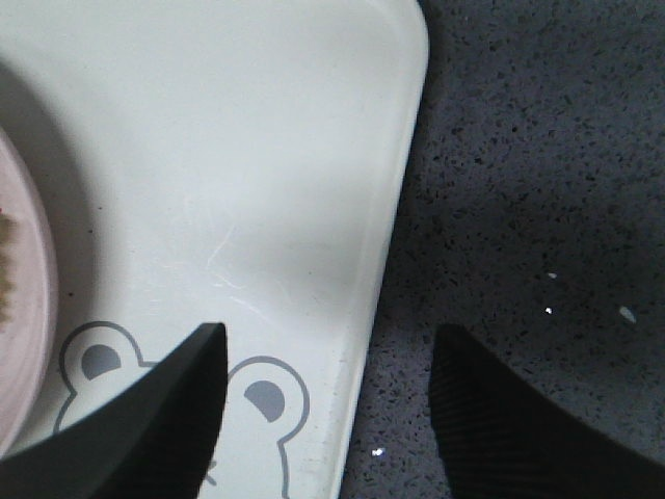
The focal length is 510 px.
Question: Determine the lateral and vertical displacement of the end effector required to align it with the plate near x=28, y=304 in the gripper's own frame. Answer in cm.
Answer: Left: 12.0 cm, down: 3.1 cm.

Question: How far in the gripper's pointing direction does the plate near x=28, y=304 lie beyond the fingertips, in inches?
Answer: About 3.3 in.

